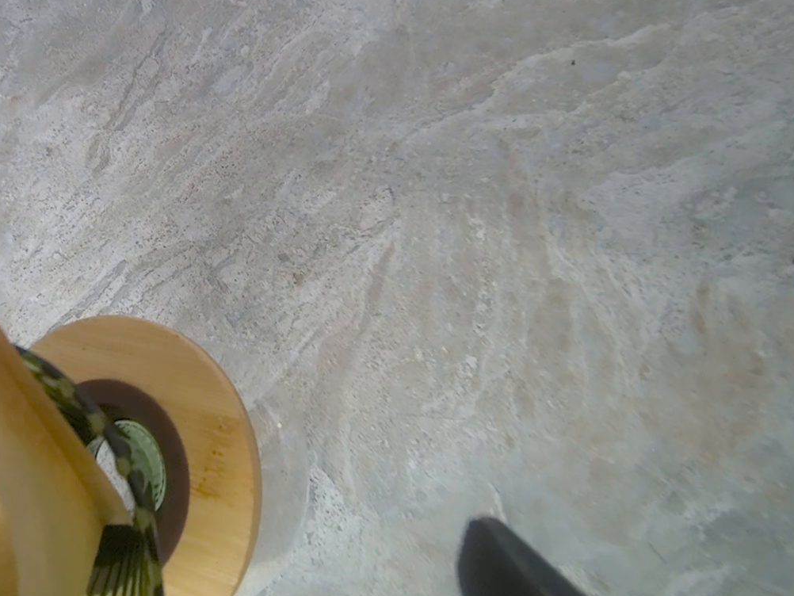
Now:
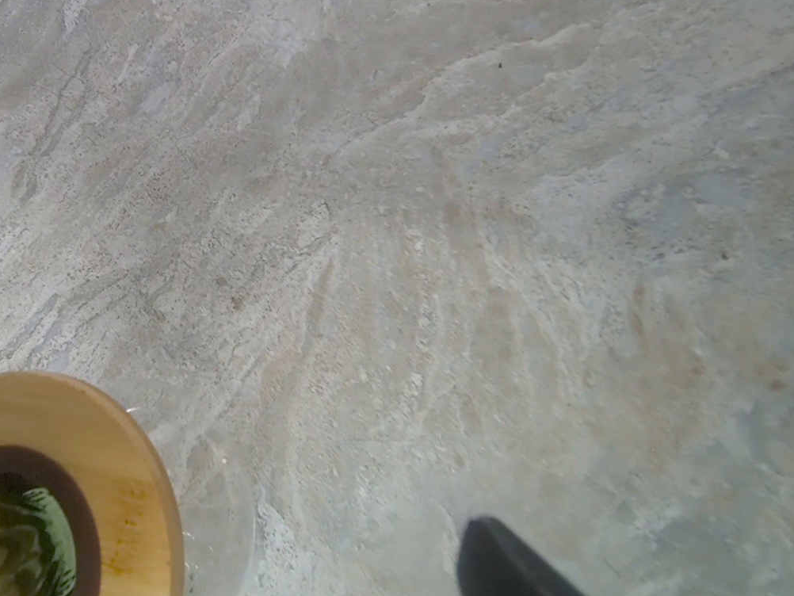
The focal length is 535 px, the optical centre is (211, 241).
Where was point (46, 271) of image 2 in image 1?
[116, 238]
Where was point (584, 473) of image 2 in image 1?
[635, 462]
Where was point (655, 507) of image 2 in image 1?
[706, 500]
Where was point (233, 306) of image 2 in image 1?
[294, 281]
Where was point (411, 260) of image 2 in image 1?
[472, 247]
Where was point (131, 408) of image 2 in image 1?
hidden
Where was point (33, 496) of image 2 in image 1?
[125, 426]
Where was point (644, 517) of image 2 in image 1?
[694, 508]
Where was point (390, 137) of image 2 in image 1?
[457, 128]
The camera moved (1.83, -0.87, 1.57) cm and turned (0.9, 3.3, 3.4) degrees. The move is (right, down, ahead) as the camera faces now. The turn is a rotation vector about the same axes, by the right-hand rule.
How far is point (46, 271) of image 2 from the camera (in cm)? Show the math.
Match in image 1: (116, 238)
Lens distortion: small
Without the rotation = (116, 238) rotated by (-0.9, -3.3, -3.4) degrees = (84, 253)
Disparity in x = 84 - 46 = 38 px
Pixels from centre = 84 - 211 = -127 px
Depth = (focal length * move right - pixels from centre * move ahead) / disparity = (535 * 1.83 - (-127) * 1.57) / 38 = (979.05 - (-199.39)) / 38 = 1178.44 / 38 = 31.0 cm
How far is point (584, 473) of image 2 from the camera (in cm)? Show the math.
Match in image 1: (635, 462)
Lens distortion: small, but non-square pixels can throw off triangulation
Depth ~ 22.2 cm
